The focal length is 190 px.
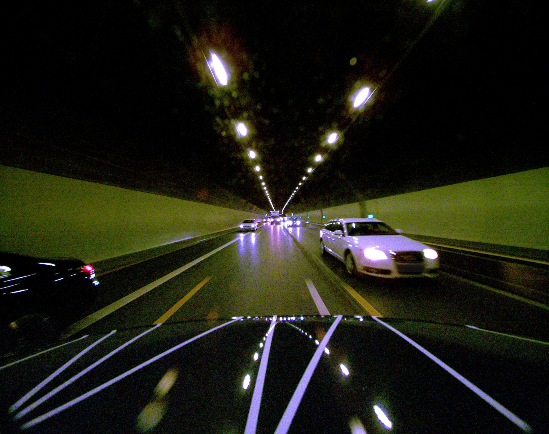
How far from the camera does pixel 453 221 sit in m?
10.6

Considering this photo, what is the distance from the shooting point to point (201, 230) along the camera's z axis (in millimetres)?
17695

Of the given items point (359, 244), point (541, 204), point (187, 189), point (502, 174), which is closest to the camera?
point (359, 244)

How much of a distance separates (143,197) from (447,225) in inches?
656

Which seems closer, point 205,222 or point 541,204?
point 541,204

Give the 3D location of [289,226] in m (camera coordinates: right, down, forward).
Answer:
(2.35, 1.23, 31.61)

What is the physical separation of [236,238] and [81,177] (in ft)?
33.6

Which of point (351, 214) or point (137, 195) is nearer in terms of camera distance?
point (137, 195)

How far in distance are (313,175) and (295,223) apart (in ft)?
27.9

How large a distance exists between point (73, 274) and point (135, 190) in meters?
7.88

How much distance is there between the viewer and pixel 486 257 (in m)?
6.96

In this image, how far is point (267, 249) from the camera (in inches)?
402

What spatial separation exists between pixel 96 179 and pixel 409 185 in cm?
1722

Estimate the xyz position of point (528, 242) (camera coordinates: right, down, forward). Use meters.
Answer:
(9.65, 0.91, 7.35)

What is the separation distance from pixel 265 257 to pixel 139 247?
6541 millimetres

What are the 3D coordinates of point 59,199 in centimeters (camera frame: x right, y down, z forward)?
(-696, -62, 621)

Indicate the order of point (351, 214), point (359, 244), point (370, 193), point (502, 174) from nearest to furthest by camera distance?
1. point (359, 244)
2. point (502, 174)
3. point (370, 193)
4. point (351, 214)

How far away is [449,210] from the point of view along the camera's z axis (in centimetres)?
1089

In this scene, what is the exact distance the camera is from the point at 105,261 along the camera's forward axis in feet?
25.6

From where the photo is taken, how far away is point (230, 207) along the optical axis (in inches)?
1090

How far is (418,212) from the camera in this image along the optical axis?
1326 centimetres

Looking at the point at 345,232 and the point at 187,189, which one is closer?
the point at 345,232

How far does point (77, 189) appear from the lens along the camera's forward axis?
6.67 meters
